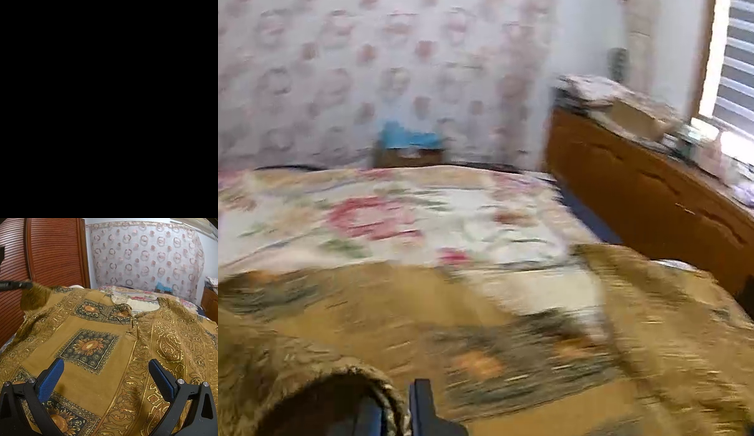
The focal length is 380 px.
I'd like the distance from the camera to the spot at [504, 69].
=> Approximately 209.4 cm
Depth-wise, which is further back, the floral bedsheet at [380, 225] or the spot at [503, 80]?
=> The spot at [503, 80]
Guess how far the spot at [238, 208] is from the lens.
=> Approximately 93.0 cm
Report the depth value at the spot at [222, 229].
=> Approximately 80.5 cm
In three-dimensional space, how far apart are the spot at [504, 69] and the floral bedsheet at [380, 225]?
=> Approximately 144.4 cm
